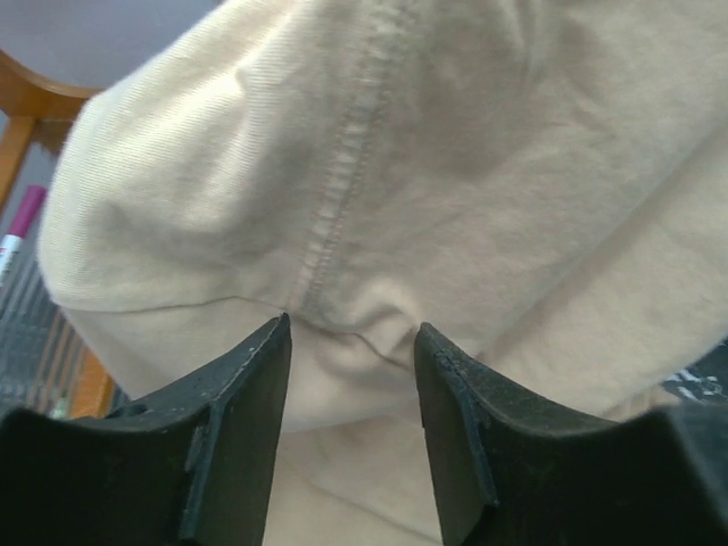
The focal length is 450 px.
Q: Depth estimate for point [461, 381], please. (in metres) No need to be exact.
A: Roughly 0.09 metres.
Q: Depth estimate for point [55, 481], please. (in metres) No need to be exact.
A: Roughly 0.04 metres.
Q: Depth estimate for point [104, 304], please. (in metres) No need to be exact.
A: Roughly 0.13 metres.
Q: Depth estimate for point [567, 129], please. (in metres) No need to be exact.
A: Roughly 0.12 metres.
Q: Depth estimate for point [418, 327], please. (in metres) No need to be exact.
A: Roughly 0.15 metres.
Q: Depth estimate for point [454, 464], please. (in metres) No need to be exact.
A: Roughly 0.09 metres.
